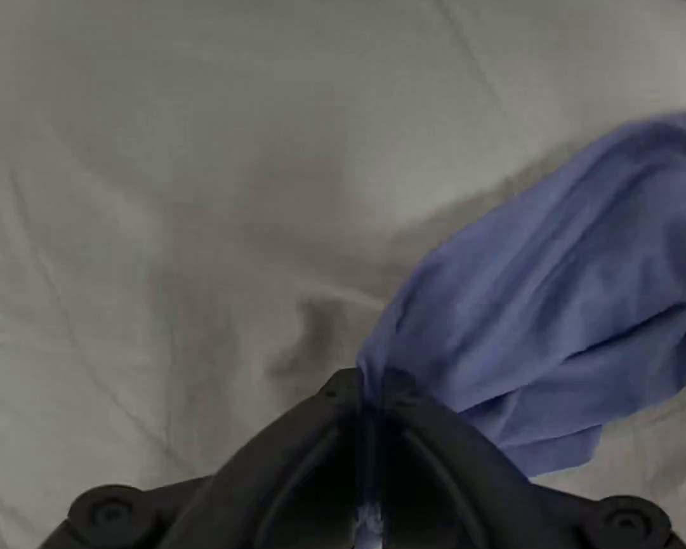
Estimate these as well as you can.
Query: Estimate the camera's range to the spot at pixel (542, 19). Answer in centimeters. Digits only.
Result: 23.7
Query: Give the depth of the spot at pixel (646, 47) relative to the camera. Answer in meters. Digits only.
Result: 0.265
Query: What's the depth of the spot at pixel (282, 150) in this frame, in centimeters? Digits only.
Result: 17.1
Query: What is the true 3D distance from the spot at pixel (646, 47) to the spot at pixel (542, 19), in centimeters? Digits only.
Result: 18.9
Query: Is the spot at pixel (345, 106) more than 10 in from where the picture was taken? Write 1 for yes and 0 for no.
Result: 0
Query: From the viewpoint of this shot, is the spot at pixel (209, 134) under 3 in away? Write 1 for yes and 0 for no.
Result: 0
